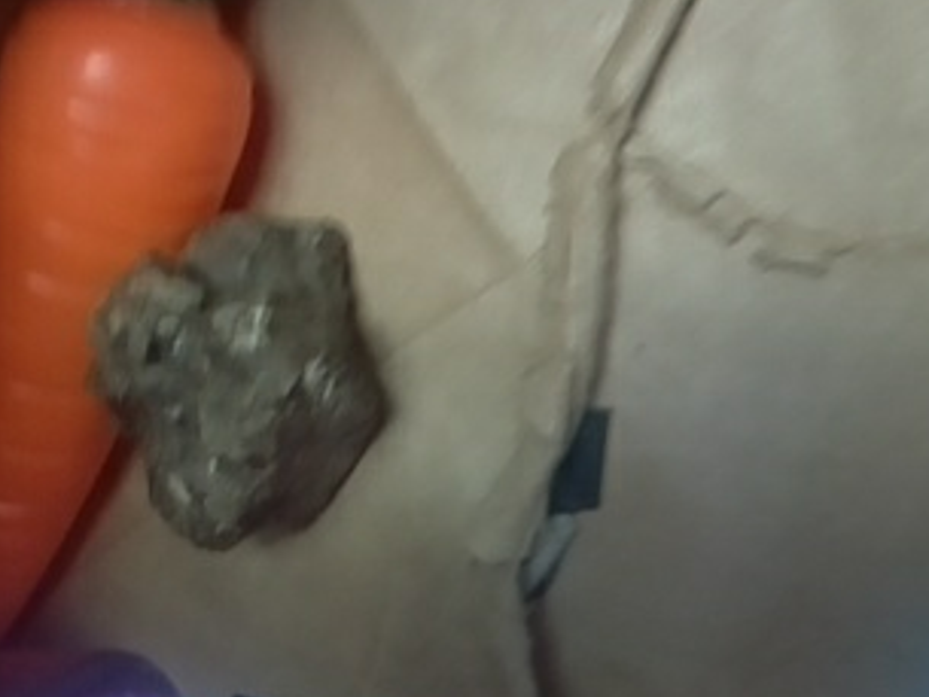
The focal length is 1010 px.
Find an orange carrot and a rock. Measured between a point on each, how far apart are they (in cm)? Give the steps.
Orange carrot: at (120, 111), depth ≈ 11.6 cm
Rock: at (236, 360), depth ≈ 11.5 cm
Difference in the image plane ≈ 3.3 cm
Depth difference = 11.6 − 11.5 = 0.1 cm
Total distance = √(difference in the image plane² + depth difference²) = √(3.3² + 0.1²) = 3.3 cm
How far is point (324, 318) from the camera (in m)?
0.122
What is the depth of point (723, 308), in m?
0.123
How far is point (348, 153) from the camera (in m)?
0.134
